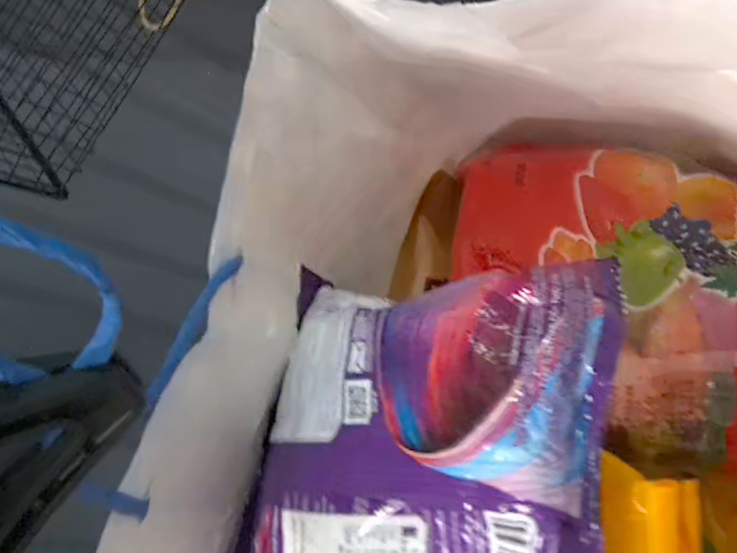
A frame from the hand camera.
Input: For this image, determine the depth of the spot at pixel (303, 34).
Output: 25.4 centimetres
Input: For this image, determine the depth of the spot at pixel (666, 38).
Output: 19.0 centimetres
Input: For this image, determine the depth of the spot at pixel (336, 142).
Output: 26.7 centimetres
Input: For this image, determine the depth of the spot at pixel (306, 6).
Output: 25.0 centimetres
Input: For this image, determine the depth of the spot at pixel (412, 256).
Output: 28.4 centimetres
